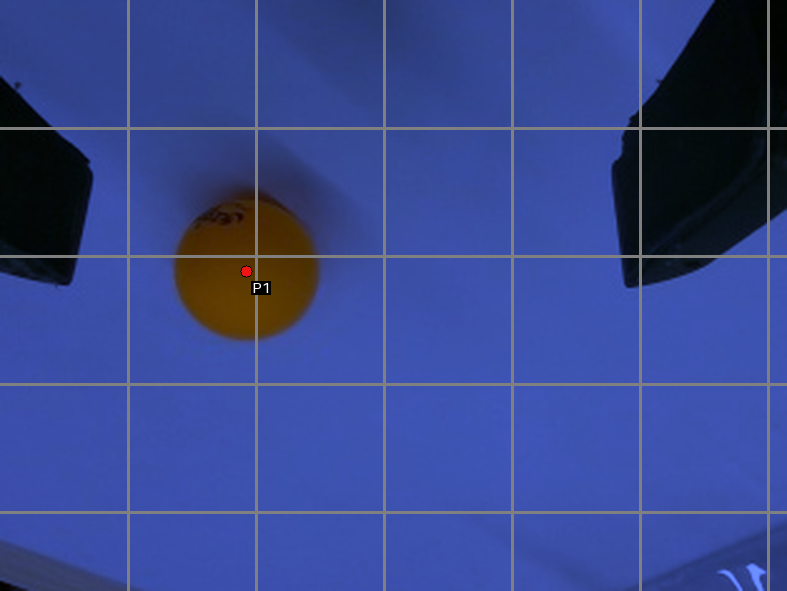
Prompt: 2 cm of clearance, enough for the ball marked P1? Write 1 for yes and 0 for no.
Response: 0

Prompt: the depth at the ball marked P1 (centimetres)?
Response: 13.8 cm.

